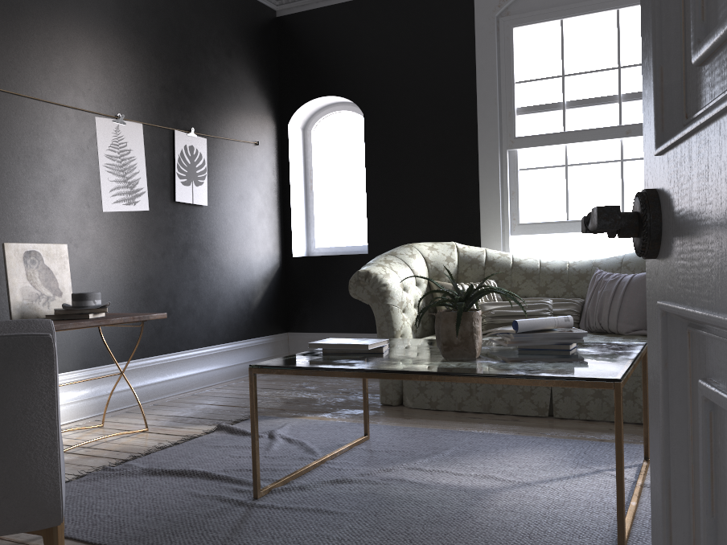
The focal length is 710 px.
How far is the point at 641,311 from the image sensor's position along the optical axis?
468 cm

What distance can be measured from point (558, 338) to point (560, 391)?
4.47 ft

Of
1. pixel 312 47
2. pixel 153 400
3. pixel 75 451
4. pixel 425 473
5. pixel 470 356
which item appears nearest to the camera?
pixel 470 356

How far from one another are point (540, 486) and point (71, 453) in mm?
2461

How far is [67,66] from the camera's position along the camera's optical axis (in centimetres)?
474

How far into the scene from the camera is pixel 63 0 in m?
4.73

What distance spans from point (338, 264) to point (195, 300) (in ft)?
5.13

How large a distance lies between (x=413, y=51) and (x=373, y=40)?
43 cm

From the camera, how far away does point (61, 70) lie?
4691mm

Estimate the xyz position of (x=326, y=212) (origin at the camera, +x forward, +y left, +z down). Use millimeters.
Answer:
(7297, 375, -611)

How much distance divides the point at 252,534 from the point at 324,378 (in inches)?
145

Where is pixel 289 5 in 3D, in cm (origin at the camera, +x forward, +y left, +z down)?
(701, 73, -261)

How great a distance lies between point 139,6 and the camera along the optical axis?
5374 mm

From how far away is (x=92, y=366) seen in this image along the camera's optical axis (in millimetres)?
4847

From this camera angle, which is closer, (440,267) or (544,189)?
(440,267)

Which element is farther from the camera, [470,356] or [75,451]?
[75,451]

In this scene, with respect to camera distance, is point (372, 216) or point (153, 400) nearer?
point (153, 400)

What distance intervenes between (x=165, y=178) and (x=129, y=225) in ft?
1.84

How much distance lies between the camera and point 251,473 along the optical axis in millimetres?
3311

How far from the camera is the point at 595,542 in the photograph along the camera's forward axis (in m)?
2.38

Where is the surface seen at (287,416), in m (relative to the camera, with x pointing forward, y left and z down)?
(4.60, 0.49, 0.94)

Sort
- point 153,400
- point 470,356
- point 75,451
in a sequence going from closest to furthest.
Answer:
point 470,356, point 75,451, point 153,400

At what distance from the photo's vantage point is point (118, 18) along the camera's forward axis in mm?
5174
